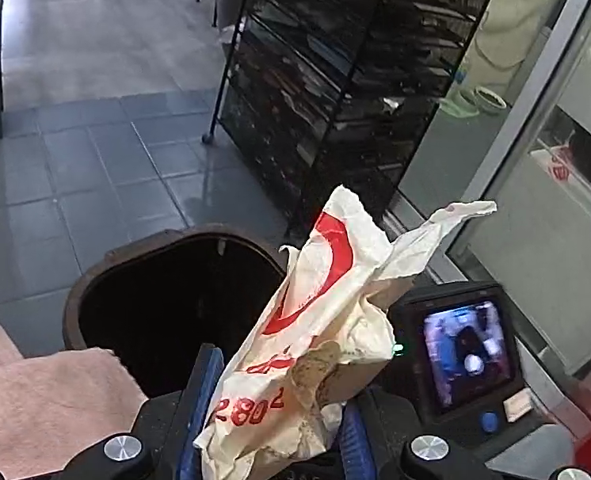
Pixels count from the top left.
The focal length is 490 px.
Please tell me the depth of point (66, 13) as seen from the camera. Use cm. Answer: Looks like 229.4 centimeters.
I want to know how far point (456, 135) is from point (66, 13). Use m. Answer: Best guess: 2.157 meters.
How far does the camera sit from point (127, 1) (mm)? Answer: I'd say 2585 millimeters.
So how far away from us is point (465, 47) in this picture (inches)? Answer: Roughly 41.0 inches.
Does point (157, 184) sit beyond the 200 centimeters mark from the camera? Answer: Nope.
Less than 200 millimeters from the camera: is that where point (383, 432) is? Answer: Yep.
